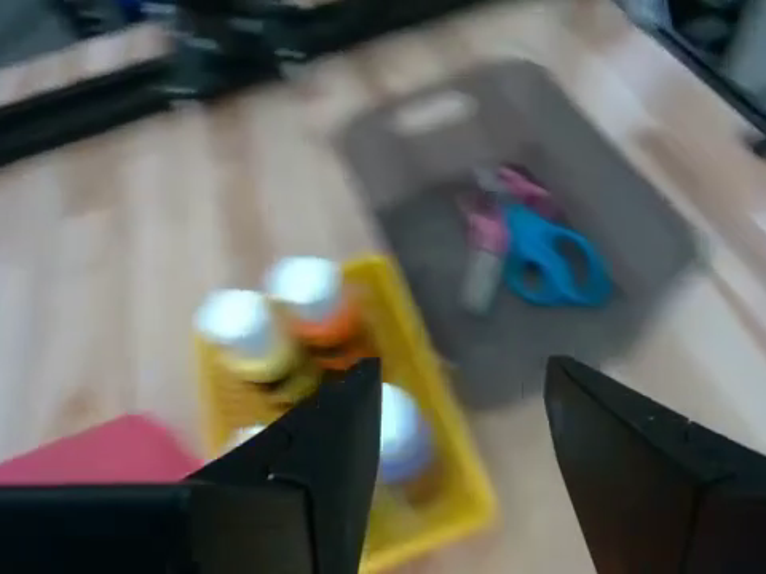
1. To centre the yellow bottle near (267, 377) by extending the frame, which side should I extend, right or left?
Left.
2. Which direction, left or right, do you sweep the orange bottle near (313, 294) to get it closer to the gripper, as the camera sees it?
Right.
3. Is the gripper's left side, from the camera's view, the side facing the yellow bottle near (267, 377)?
Yes.
